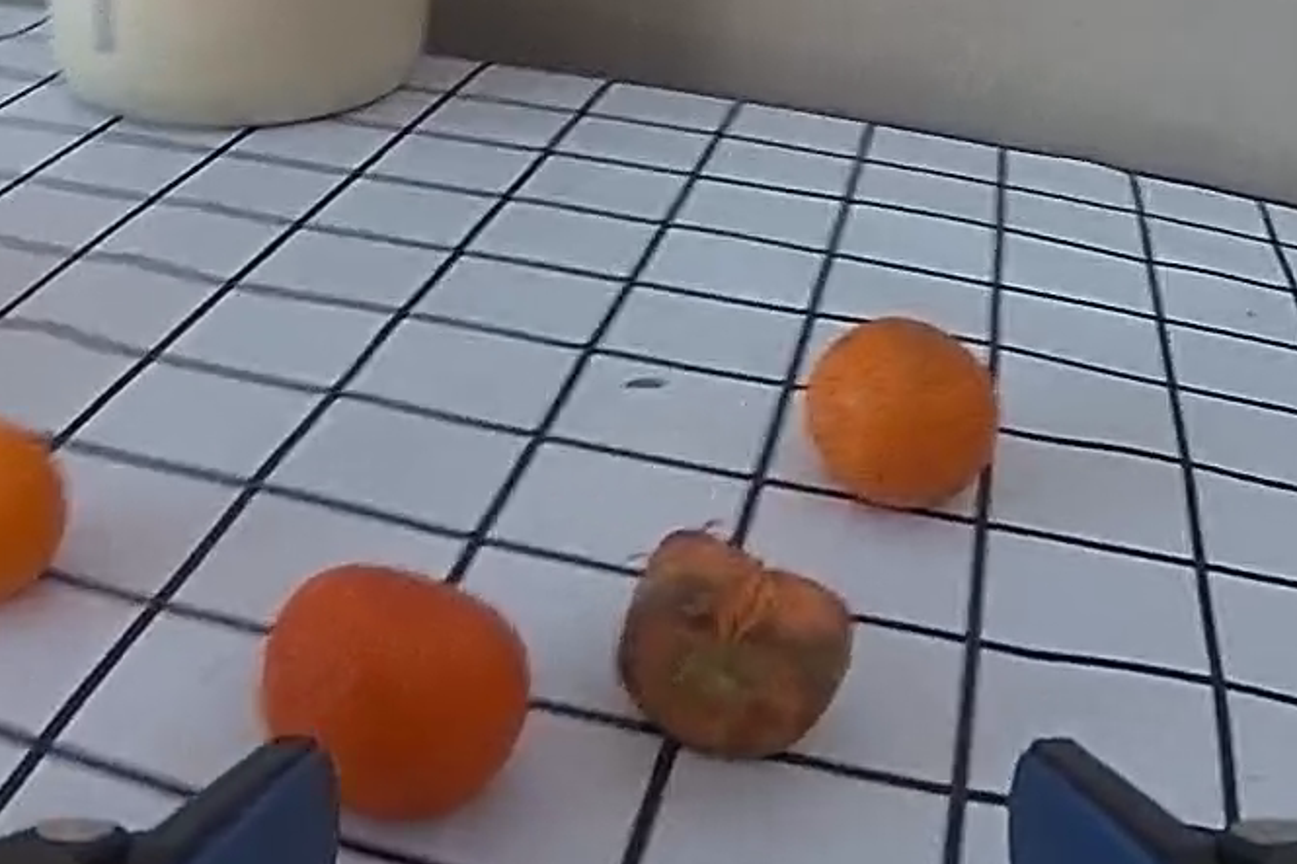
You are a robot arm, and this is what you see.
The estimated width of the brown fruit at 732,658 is 3.4 cm.
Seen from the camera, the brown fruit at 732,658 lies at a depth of 21.7 cm.
